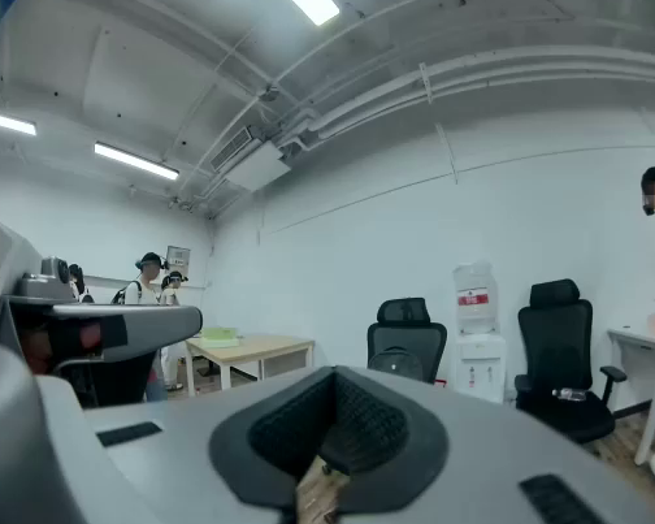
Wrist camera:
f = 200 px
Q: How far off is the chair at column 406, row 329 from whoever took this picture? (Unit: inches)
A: approximately 36.6in
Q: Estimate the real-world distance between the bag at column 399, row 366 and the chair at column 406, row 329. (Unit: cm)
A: approximately 20.0cm
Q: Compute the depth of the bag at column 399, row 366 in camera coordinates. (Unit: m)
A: approximately 0.797m
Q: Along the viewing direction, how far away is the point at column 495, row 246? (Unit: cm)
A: approximately 94.9cm
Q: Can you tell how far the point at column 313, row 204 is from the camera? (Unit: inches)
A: approximately 72.6in
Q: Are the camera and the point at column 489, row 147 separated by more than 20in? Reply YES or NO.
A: YES
